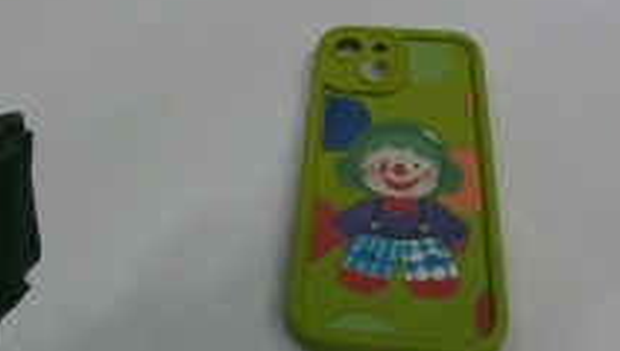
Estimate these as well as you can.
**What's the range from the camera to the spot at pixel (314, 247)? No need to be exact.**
24 centimeters

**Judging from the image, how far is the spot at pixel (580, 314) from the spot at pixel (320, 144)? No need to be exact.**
11 centimeters

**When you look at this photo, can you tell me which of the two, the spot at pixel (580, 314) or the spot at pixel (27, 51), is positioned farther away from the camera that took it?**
the spot at pixel (27, 51)

